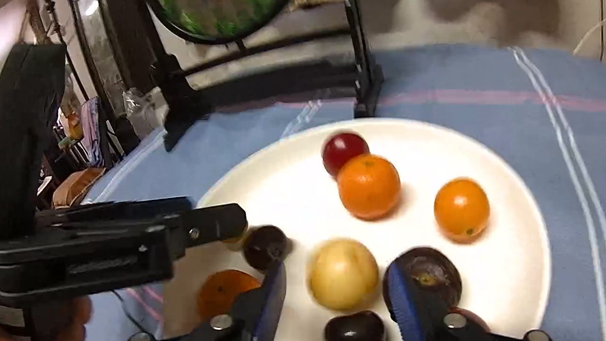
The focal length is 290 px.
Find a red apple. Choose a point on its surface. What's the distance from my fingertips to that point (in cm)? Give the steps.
Where the fingertips would meet: at (342, 273), depth ~ 12.9 cm
Red apple: at (344, 146), depth ~ 22.9 cm
Forward = object depth - fingertip depth = 22.9 - 12.9 = 10.0 cm
Right of the fingertips ~ 0.3 cm
Down from the fingertips ~ -7.4 cm
Total distance = sqrt(forward**2 + right**2 + down**2) = sqrt(10.0**2 + 0.3**2 + (-7.4)**2) = 12.4 cm
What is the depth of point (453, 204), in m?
0.166
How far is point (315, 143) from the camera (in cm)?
26.6
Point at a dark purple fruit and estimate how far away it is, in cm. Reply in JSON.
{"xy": [357, 337], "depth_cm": 12.7}
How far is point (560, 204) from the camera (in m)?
0.168
